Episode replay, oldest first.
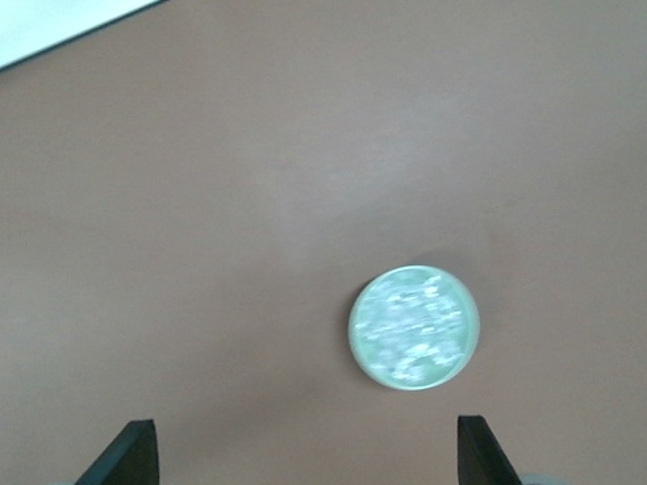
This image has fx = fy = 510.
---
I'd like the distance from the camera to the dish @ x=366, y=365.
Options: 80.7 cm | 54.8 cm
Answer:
54.8 cm
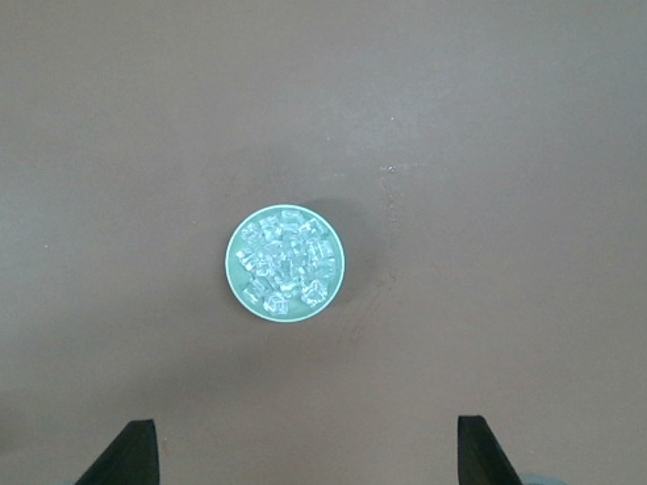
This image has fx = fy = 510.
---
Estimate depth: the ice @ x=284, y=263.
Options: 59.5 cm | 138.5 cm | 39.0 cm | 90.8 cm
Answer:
59.5 cm
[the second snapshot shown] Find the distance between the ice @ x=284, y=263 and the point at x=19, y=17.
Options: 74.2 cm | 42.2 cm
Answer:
42.2 cm
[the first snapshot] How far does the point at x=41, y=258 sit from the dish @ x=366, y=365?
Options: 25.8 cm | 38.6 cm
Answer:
38.6 cm
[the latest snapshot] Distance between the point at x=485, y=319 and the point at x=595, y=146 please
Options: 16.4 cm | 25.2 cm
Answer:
25.2 cm
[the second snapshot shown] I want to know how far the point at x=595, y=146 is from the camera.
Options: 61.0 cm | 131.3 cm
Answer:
61.0 cm
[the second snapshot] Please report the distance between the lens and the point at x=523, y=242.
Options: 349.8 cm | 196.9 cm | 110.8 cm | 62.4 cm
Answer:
62.4 cm
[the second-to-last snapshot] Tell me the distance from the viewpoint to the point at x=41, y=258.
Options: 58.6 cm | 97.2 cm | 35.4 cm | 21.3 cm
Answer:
58.6 cm
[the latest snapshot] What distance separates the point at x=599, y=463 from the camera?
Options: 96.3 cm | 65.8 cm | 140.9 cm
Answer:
65.8 cm
